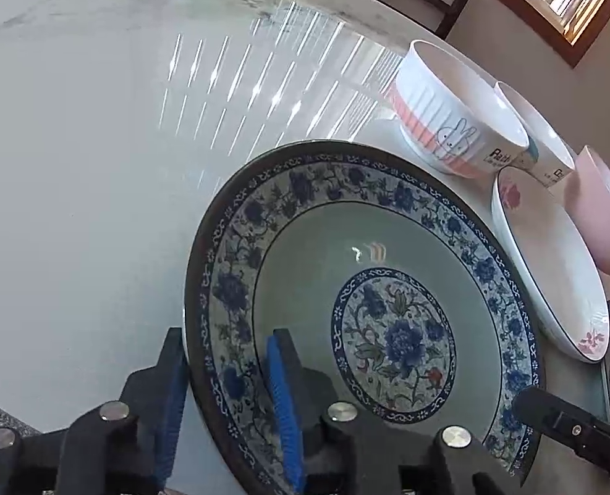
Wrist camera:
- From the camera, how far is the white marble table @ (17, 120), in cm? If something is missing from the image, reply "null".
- about 13.9 centimetres
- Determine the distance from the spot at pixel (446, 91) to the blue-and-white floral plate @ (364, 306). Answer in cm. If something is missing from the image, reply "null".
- about 14.4 centimetres
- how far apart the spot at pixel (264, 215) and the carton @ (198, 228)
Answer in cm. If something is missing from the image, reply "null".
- null
